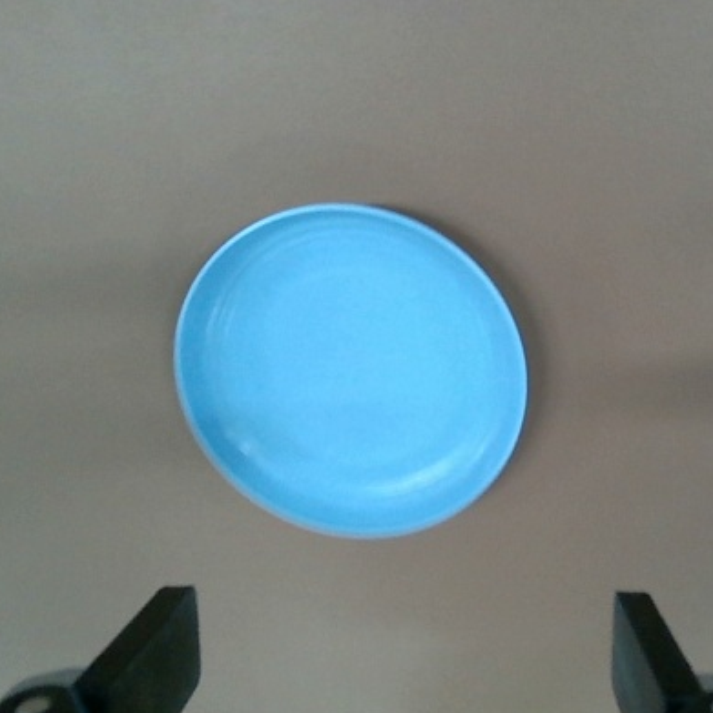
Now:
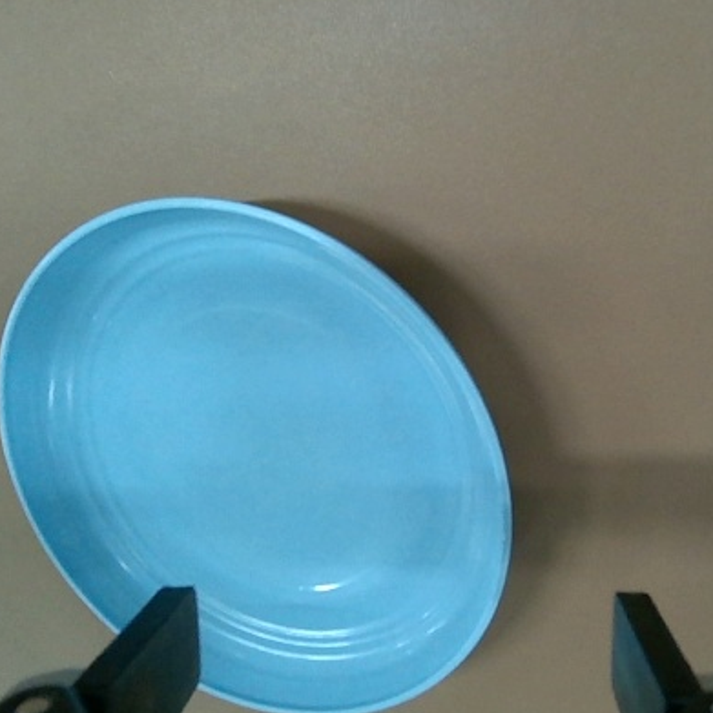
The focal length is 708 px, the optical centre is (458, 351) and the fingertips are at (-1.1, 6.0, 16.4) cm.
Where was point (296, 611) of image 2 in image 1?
[365, 474]
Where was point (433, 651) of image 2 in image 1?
[462, 486]
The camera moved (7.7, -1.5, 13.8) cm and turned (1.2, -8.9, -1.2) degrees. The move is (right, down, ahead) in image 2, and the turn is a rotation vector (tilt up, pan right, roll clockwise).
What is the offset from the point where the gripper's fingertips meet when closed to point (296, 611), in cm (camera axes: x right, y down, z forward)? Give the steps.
Match in image 1: (365, 474)
Lens distortion: small
With the camera's turn undone = (365, 474) rotated by (-1.2, 8.9, 1.2) degrees = (473, 487)
Shift in x = 473 − 296 = 177 px
Pixels from centre = 473 − 458 = 15 px
Depth = (focal length × move right − pixels from centre × move ahead) / shift = (708 × 7.7 − 15 × 13.8) / 177 = (5451.6 − 207) / 177 = 5244.6 / 177 = 29.6 cm
Right of the camera = (x − centre x) × depth / focal length = (296 − 458) × 29.6 / 708 = -6.8 cm
Down from the camera = (y − centre y) × depth / focal length = (611 − 351) × 29.6 / 708 = 10.9 cm
From the fingertips = (right, down, depth) − fingertips = (-6.8, 10.9, 29.6) − (-1.1, 6.0, 16.4) = (-5.7, 4.9, 13.2) cm
Is that point where the fingertips would close? no
